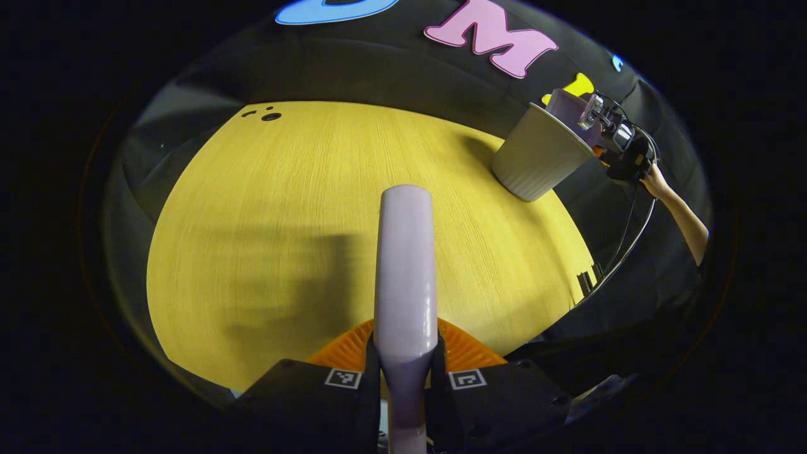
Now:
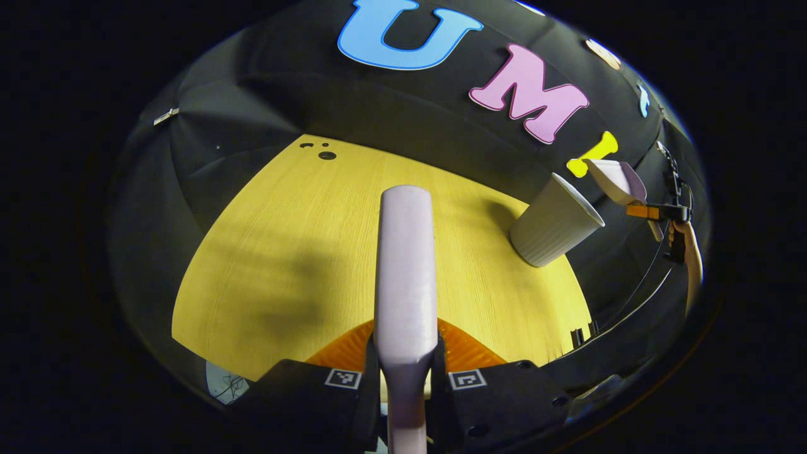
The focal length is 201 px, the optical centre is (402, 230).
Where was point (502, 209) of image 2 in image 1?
[478, 143]
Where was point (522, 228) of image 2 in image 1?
[503, 162]
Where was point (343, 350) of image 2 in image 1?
on the gripper
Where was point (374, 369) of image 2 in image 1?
on the gripper
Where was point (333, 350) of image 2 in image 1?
on the gripper
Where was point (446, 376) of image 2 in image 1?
on the gripper
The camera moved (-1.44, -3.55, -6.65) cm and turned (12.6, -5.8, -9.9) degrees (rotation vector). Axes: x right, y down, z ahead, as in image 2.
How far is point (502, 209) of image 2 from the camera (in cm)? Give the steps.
Match in image 1: (478, 143)
Lens distortion: too large to triangulate
Depth ≈ 56.8 cm
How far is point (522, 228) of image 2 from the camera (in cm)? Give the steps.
Match in image 1: (503, 162)
Lens distortion: too large to triangulate
Depth ≈ 41.3 cm
